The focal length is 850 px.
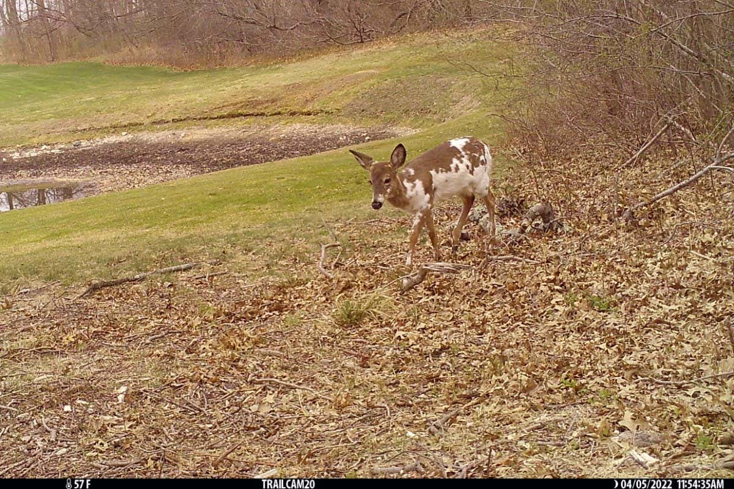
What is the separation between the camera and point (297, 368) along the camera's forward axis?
7.47 metres

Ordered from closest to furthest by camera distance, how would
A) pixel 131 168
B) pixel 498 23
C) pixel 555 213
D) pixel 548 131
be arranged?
pixel 555 213 → pixel 548 131 → pixel 498 23 → pixel 131 168

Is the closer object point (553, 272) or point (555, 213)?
point (553, 272)

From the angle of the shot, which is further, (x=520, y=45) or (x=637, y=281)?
(x=520, y=45)

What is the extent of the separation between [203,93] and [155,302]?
106ft

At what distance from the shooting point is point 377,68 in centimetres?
3809

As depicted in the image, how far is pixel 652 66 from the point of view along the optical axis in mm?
11516

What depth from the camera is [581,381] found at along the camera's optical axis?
20.2 feet

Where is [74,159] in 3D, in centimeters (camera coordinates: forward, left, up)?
(3238, 1118, 327)

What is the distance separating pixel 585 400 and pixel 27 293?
28.6ft

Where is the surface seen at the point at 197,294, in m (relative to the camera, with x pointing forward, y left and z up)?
(10.74, 2.16, -0.63)

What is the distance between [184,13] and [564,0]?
42952 millimetres

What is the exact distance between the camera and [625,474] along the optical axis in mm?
4711

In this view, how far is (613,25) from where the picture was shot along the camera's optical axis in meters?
12.6

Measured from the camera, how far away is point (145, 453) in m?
5.97

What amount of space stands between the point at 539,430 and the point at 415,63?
32.9 metres

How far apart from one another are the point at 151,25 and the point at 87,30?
6.24 meters

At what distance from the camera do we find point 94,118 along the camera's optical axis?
130 ft

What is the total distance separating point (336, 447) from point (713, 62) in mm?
8912

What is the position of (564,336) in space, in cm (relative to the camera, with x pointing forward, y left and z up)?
(718, -167, -78)

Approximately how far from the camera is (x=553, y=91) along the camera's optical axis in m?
16.4

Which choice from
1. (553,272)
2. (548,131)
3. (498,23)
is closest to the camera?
(553,272)

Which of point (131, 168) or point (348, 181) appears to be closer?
point (348, 181)
